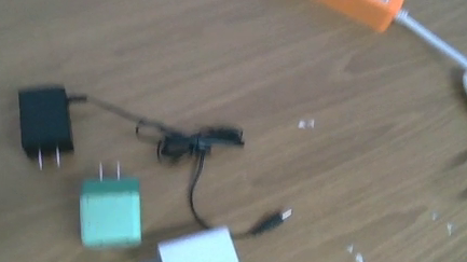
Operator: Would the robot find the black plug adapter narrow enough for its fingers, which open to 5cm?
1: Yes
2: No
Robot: 1
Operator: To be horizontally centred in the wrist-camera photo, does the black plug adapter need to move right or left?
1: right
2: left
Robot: 1
